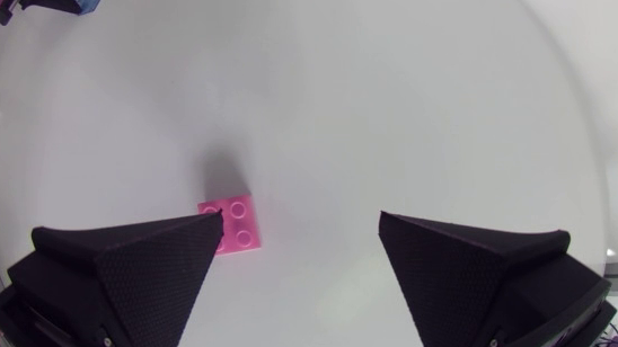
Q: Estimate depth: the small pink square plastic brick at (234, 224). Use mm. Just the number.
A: 137
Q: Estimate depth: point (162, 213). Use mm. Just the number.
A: 150
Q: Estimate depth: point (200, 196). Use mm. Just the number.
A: 156
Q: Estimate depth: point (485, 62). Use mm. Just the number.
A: 210
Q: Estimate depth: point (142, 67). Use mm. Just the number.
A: 163
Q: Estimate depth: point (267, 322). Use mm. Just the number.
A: 148
